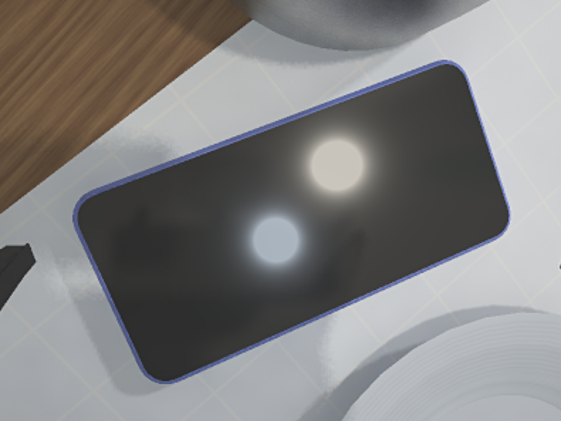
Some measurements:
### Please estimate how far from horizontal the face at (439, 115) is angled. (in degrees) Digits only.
0

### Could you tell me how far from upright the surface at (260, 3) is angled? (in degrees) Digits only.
5

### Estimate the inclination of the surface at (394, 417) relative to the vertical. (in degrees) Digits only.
79

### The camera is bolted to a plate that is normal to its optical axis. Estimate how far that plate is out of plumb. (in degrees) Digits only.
82

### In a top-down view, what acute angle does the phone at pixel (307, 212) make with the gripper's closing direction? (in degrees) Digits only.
22

